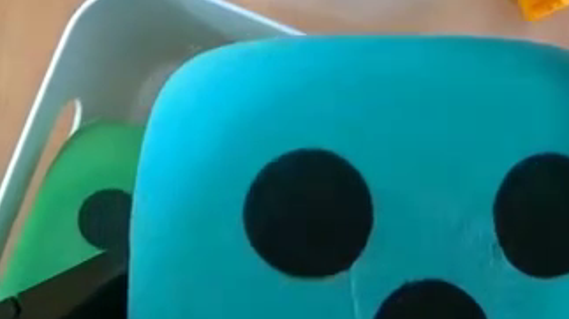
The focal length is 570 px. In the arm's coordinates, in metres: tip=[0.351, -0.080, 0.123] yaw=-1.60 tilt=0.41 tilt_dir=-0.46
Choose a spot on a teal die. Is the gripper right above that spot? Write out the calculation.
Teal die: at (414, 284)
Going straight down, the gripper lands at: (392, 245)
Error right in the image ≈ -0.006 m, ignoring height (the point only appears right of the landing spot because of the viewpoint)
Error up in the image ≈ 0.000 m
Image right, in the arm's axes = (cos(yaw), sin(yaw)) = (cos(-1.60), sin(-1.60)) = (-0.029, -1.000)
Image up, in the arm's axes = (-sin(yaw), cos(yaw)) = (1.000, -0.029)
Move = error right · image right + error up · image up = -0.006 · (-0.029, -1.000) + 0.000 · (1.000, -0.029) = (0.000, 0.006) m
New position = tip + move = (0.351, -0.080) + (0.000, 0.006) = (0.351, -0.074) m
Length of the move = √(0.000² + 0.006²) = 0.006 m
Lined up (within 0.02 m)? 0.006 < 0.02, so yes
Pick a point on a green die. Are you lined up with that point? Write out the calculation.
Green die: at (81, 221)
Going straight down, the gripper lands at: (392, 245)
Error right in the image ≈ -0.071 m
Error up in the image ≈ 0.001 m
Image right, in the arm's axes = (cos(yaw), sin(yaw)) = (cos(-1.60), sin(-1.60)) = (-0.029, -1.000)
Image up, in the arm's axes = (-sin(yaw), cos(yaw)) = (1.000, -0.029)
Move = error right · image right + error up · image up = -0.071 · (-0.029, -1.000) + 0.001 · (1.000, -0.029) = (0.003, 0.071) m
New position = tip + move = (0.351, -0.080) + (0.003, 0.071) = (0.354, -0.009) m
Length of the move = √(0.003² + 0.071²) = 0.071 m
Lined up (within 0.02 m)? 0.071 ≥ 0.02, so no
